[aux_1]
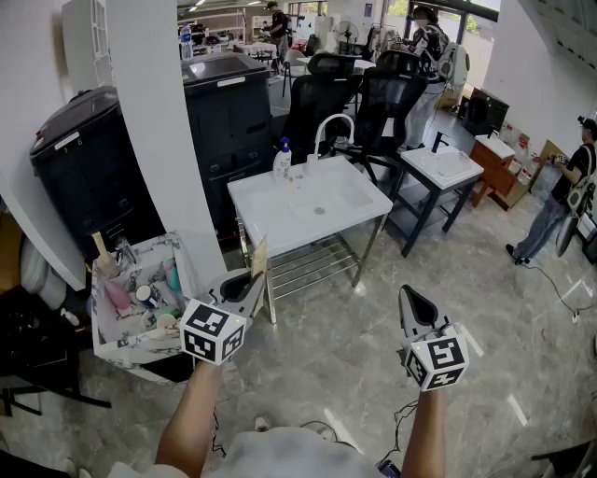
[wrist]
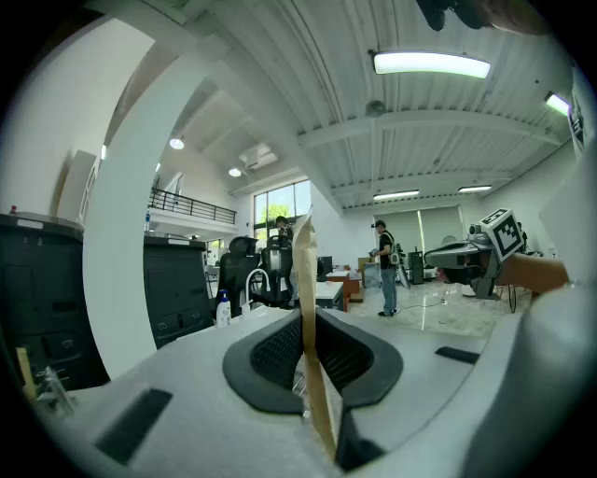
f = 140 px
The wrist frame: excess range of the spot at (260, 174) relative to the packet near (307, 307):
613 centimeters.
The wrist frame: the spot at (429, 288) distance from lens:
311 centimeters.
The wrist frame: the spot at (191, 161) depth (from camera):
467 centimeters.
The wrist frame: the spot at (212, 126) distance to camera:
373 centimeters.
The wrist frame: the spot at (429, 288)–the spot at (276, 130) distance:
506 centimeters.
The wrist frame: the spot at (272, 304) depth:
155 centimeters.
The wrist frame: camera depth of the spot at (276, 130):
141 centimeters.
